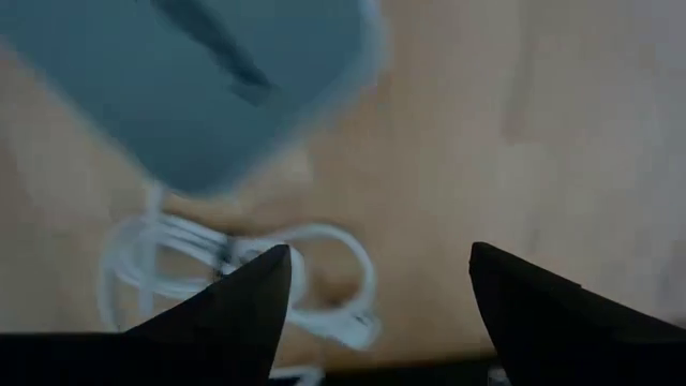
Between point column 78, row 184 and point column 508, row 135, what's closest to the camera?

Point column 78, row 184.

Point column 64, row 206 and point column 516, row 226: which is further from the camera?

Point column 516, row 226.

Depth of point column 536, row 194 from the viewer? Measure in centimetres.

26 centimetres.

